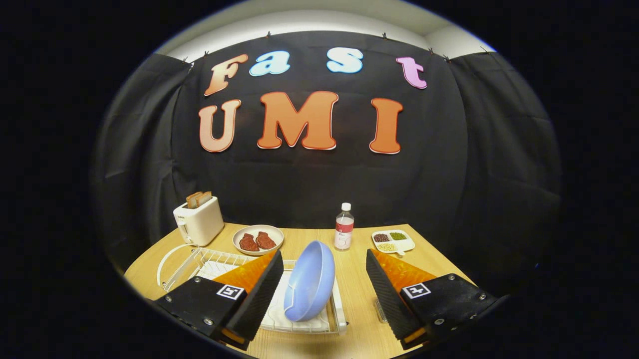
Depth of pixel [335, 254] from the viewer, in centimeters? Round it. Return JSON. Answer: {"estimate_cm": 49}
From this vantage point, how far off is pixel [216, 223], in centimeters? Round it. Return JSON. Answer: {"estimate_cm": 54}
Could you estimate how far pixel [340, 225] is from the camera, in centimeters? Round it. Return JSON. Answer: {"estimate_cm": 48}
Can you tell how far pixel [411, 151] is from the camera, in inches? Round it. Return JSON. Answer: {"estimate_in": 26}
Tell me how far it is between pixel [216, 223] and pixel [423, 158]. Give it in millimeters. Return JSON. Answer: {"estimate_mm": 974}
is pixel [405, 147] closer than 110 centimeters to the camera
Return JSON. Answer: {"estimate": true}
